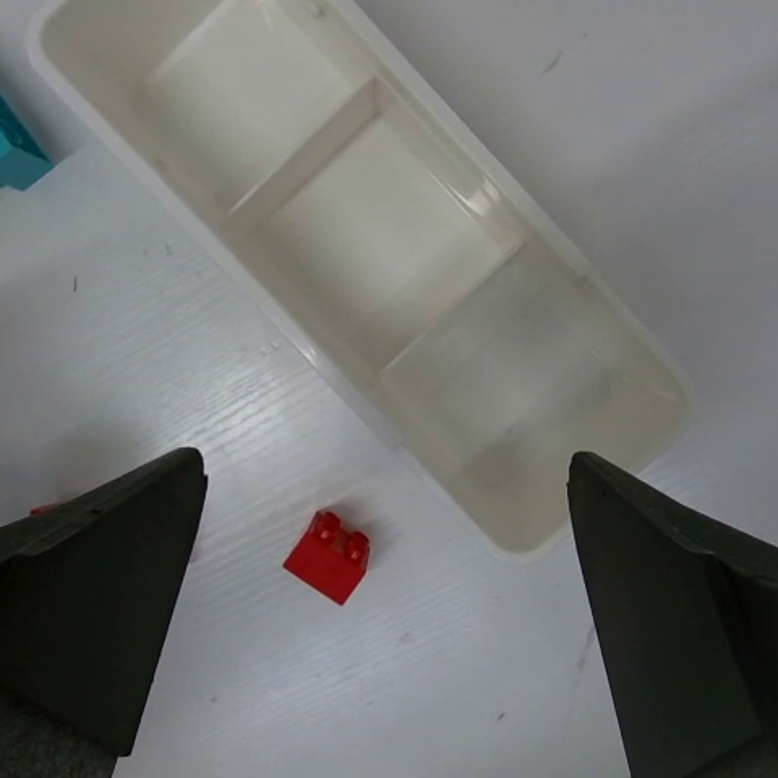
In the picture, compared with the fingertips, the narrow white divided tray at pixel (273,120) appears higher.
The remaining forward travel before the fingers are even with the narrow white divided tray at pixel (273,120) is 18.8 centimeters.
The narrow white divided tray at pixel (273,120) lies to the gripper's left.
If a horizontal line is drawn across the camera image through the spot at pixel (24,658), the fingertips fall above it.
